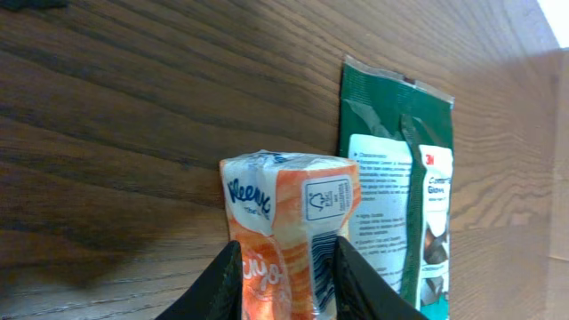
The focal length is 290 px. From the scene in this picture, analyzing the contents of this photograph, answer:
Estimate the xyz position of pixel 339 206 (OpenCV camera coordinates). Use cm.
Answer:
(1.7, 1.4, 8.7)

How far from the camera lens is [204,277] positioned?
0.232 ft

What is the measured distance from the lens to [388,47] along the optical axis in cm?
19.6

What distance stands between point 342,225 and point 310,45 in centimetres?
10.2

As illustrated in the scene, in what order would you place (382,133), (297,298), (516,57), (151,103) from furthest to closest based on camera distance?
1. (516,57)
2. (382,133)
3. (151,103)
4. (297,298)

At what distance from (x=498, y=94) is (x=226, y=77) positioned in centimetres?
36.1

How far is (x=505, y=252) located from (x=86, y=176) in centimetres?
47.1

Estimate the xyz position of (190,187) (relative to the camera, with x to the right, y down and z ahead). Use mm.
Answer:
(-36, 11, 113)

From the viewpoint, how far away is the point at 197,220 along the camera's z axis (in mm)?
115

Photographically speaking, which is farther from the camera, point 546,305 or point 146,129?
point 546,305

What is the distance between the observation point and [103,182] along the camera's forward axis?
0.095 m

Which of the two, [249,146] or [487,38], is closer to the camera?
[249,146]

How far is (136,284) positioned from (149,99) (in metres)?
0.067

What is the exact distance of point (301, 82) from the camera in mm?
148

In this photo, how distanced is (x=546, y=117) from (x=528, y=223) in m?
0.198

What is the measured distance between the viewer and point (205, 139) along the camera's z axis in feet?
0.383

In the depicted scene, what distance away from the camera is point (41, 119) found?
0.278ft

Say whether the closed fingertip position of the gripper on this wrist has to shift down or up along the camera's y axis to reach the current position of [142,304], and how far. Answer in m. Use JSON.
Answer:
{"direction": "down", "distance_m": 0.018}

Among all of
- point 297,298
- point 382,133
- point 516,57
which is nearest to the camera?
point 297,298

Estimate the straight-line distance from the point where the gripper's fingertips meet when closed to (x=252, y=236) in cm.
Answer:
1.3

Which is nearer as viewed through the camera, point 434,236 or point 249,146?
point 249,146

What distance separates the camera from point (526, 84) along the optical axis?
0.416 meters

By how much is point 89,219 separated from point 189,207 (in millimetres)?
33

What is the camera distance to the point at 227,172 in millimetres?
111

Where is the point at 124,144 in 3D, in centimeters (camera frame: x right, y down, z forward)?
(-5.4, -0.5, 9.9)

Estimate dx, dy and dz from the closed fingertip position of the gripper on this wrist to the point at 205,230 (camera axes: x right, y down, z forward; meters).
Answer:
(-0.031, -0.005, 0.023)

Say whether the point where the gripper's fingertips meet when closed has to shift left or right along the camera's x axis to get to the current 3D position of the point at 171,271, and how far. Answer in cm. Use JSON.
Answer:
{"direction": "left", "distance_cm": 4.2}
